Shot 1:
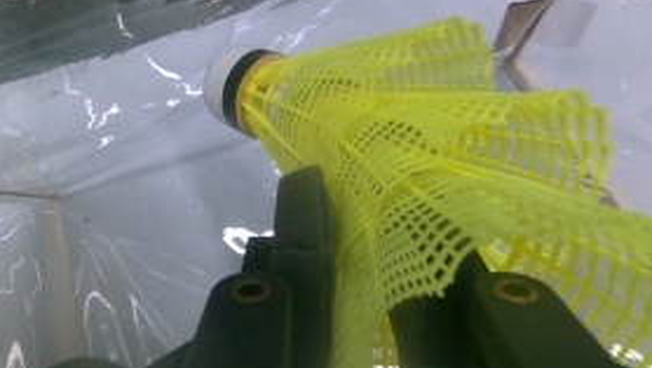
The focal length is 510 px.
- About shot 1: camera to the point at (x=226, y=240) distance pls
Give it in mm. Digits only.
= 225
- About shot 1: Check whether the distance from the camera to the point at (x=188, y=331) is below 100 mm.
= no
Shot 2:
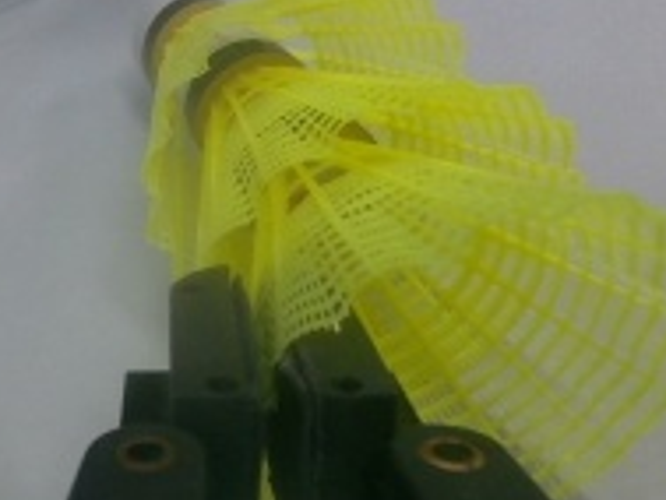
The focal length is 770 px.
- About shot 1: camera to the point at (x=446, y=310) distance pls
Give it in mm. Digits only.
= 79
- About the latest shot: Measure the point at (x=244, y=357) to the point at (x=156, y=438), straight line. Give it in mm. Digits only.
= 16
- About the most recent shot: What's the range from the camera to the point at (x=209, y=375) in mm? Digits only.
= 79
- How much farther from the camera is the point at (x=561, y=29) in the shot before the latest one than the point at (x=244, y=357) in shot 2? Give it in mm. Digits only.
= 192
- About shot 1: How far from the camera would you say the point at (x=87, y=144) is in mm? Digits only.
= 242
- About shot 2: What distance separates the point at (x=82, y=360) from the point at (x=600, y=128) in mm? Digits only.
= 129
